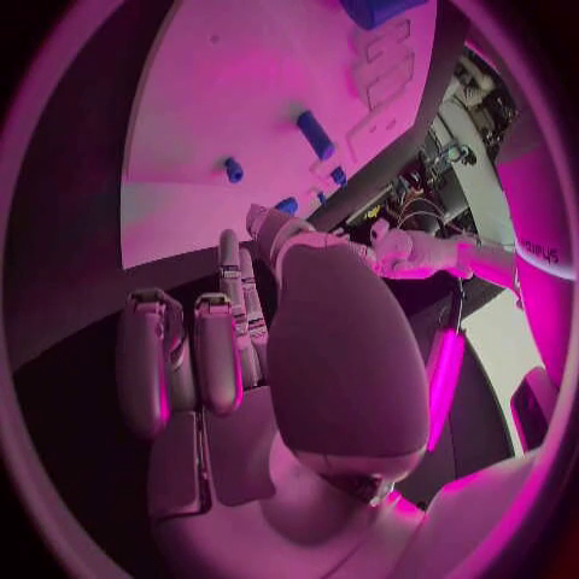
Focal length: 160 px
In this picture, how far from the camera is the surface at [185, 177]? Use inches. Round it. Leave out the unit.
4
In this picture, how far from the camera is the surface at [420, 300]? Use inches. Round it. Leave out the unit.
109
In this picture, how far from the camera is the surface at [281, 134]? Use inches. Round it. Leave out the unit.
5
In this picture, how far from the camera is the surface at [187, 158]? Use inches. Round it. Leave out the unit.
4
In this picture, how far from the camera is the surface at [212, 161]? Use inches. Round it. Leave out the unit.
4
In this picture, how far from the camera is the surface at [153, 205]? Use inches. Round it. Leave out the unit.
4
